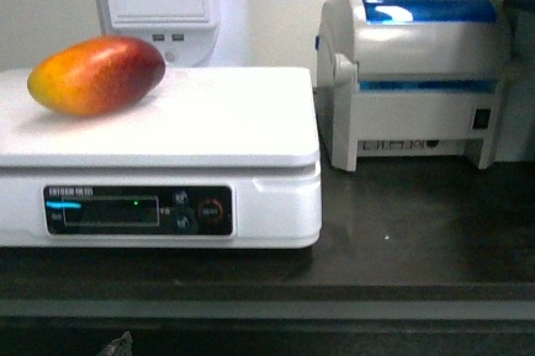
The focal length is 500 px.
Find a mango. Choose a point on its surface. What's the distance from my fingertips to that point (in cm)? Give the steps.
Where the fingertips would meet: at (326, 353), depth: about 10.1 cm
Mango: at (98, 74), depth: about 37.9 cm
Forward = object depth - fingertip depth = 37.9 - 10.1 = 27.8 cm
Right of the fingertips: about -14.9 cm
Down from the fingertips: about -15.0 cm
Total distance = sqrt(forward^2 + right^2 + down^2) = sqrt(27.8^2 + (-14.9)^2 + (-15.0)^2) = 34.9 cm
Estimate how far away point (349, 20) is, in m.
0.471
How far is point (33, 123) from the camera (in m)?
0.391
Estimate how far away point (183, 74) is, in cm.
54.5
